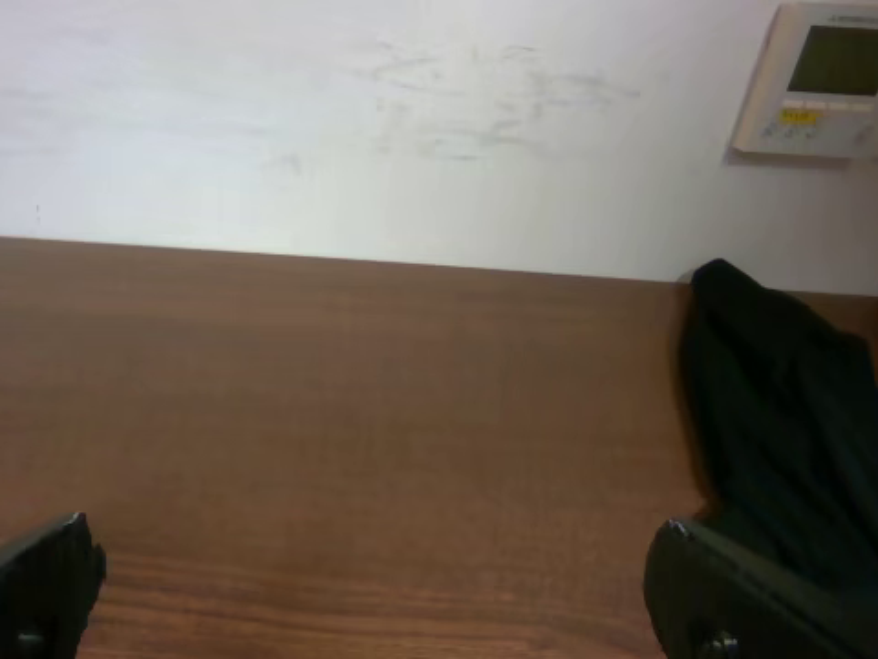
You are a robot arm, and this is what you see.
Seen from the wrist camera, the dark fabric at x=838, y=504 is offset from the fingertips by 26cm right.
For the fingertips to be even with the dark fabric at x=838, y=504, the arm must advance 19cm.
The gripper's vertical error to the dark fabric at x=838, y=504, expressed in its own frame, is 16cm down.
